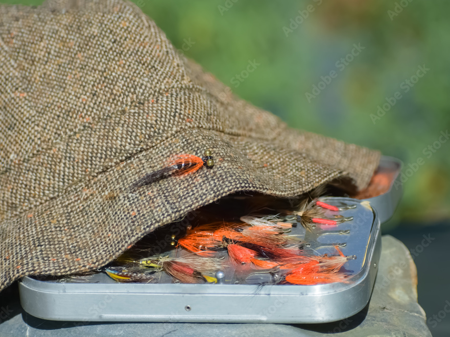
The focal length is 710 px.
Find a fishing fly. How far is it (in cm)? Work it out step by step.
Position in the image: (177, 167)
Endpoints: (131, 186), (212, 156)
Apparent size = √((212 - 131)² + (186 - 156)²) = 86 px
Physical size ≈ 3.9 cm
Depth = focal length × physical size / apparent size = 710 × 3.9 / 86 = 32.2 cm
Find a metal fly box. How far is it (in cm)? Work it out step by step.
Position in the image: (234, 282)
Endpoints: (29, 313), (379, 252)
Apparent size = √((379 - 29)² + (313 - 252)²) = 355 px
Physical size ≈ 15.2 cm
Depth = focal length × physical size / apparent size = 710 × 15.2 / 355 = 30.4 cm
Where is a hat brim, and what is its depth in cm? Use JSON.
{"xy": [144, 208], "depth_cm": 31.3}
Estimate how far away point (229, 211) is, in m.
0.357
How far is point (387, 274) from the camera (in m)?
0.381
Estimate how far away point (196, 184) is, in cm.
31.5
